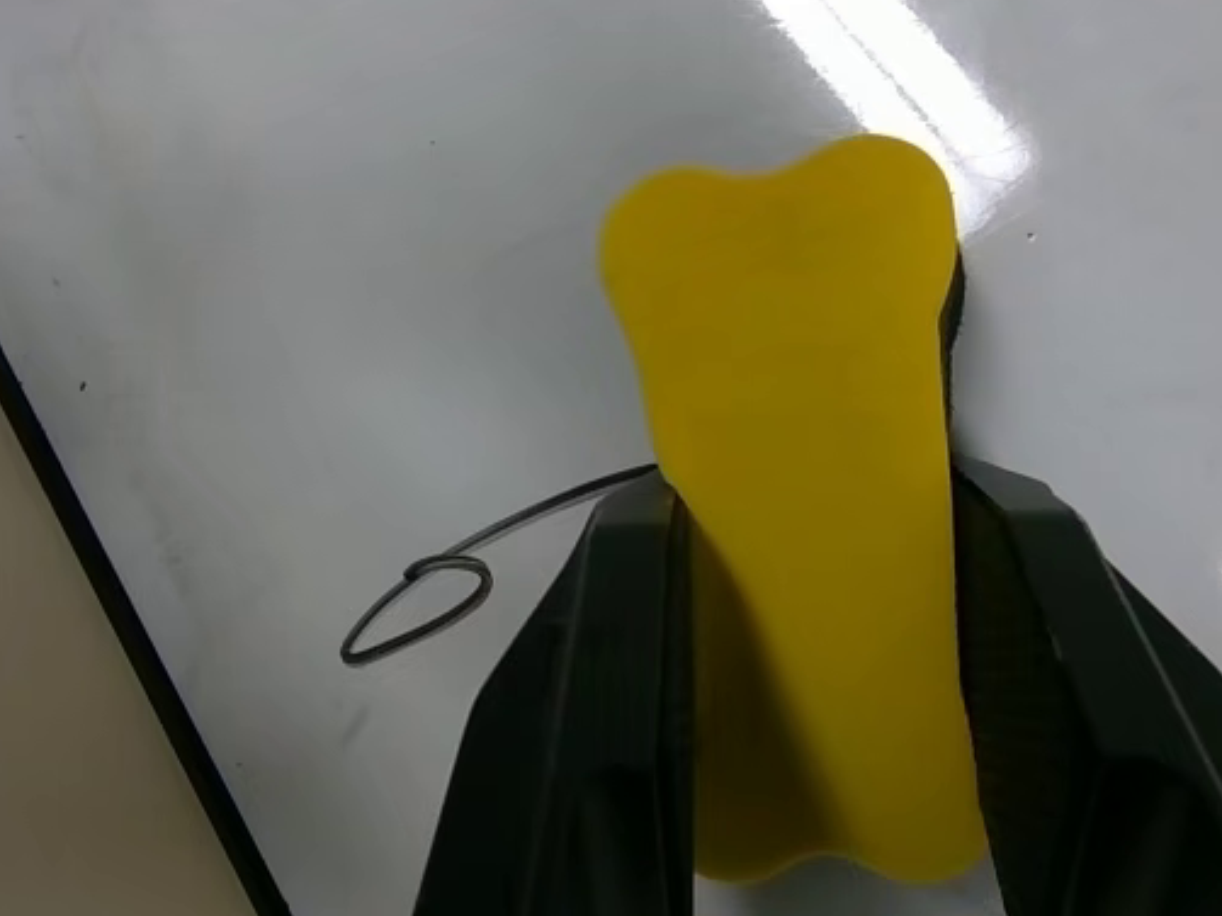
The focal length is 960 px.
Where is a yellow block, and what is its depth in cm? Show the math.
Position in the image: (776, 297)
Edges: (768, 176), (859, 860)
Span in pixels = sqrt((859 - 768)**2 + (860 - 176)**2) = 690 px
Physical span ~ 6.4 cm
Depth = focal length * physical span / span in pixels = 960 * 6.4 / 690 = 8.9 cm
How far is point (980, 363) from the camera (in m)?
0.108
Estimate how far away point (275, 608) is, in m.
0.131
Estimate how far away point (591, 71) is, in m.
0.125
